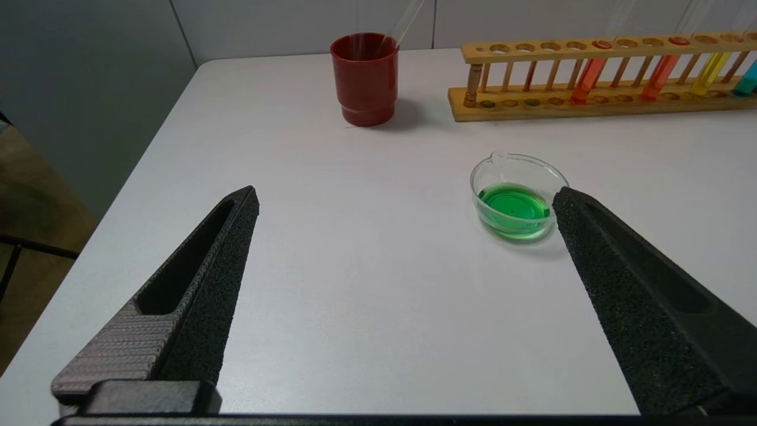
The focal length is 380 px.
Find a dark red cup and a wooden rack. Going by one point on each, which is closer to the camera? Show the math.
Dark red cup: pixel (366, 67), depth ≈ 42.5 cm
Wooden rack: pixel (482, 102), depth ≈ 49.8 cm
Depths: 42.5 < 49.8
Answer: dark red cup
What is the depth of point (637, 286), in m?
0.084
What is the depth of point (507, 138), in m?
0.464
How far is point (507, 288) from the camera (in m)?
0.321
